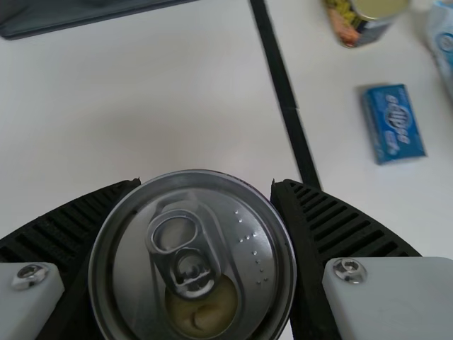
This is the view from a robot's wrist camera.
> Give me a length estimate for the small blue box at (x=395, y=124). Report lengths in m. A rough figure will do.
approximately 0.08 m
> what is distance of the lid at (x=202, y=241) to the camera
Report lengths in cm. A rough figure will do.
approximately 8 cm
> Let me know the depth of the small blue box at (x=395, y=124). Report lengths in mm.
approximately 270 mm
